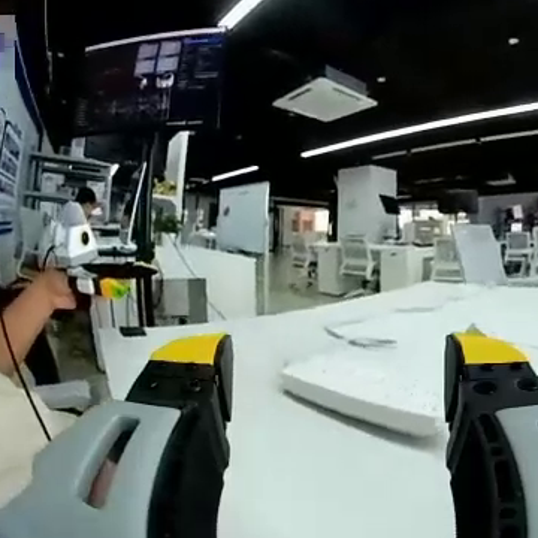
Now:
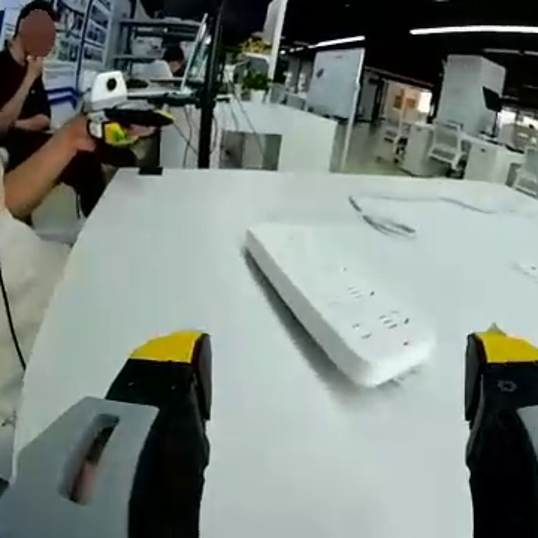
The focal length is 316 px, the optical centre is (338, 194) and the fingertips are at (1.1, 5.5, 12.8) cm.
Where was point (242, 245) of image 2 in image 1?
[281, 388]
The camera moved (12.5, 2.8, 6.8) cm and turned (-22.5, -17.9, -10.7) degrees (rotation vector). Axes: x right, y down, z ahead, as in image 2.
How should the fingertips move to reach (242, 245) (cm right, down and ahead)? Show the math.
In image 1: (281, 388)
Lens distortion: too large to triangulate
Depth by eye ~ 35.1 cm
Right of the camera ~ -11.0 cm
Down from the camera ~ 5.9 cm
Offset = (right, down, depth) - fingertips = (-11.0, 5.9, 35.1) - (1.1, 5.5, 12.8) = (-12.1, 0.4, 22.3) cm
Between the fingers? no
